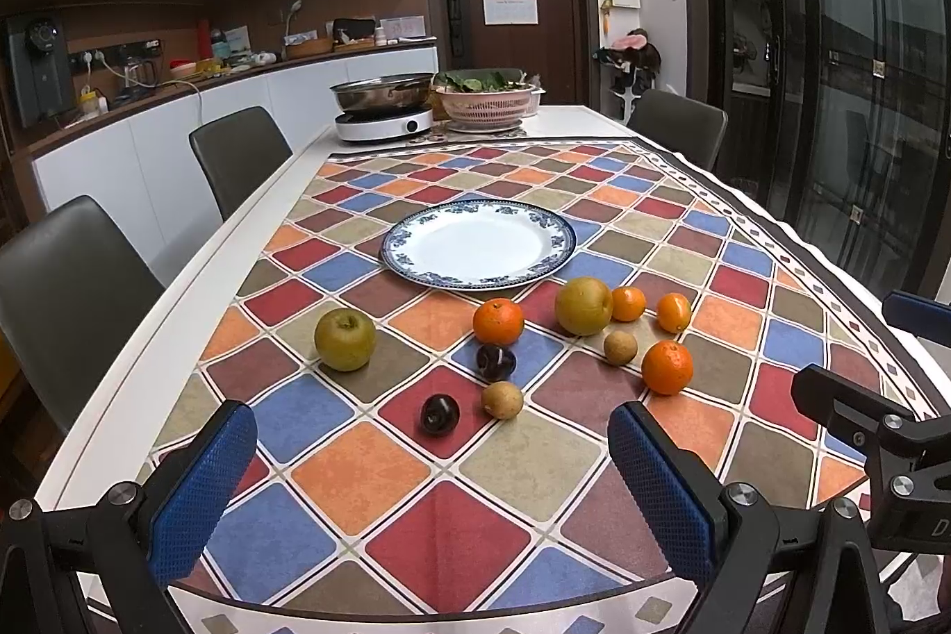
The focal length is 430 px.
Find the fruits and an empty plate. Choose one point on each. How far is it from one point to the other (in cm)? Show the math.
Fruits: pixel (500, 350), depth ≈ 30.1 cm
Empty plate: pixel (479, 246), depth ≈ 48.1 cm
Difference in the image plane ≈ 9.0 cm
Depth difference = 48.1 - 30.1 = 18.0 cm
Distance = √(difference in the image plane² + depth difference²) = √(9.0² + 18.0²) = 20.1 cm
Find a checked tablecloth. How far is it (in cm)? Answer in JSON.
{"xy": [368, 478], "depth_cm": 24.3}
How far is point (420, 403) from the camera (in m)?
0.295
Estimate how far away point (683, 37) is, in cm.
159.7
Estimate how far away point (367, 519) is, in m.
0.218
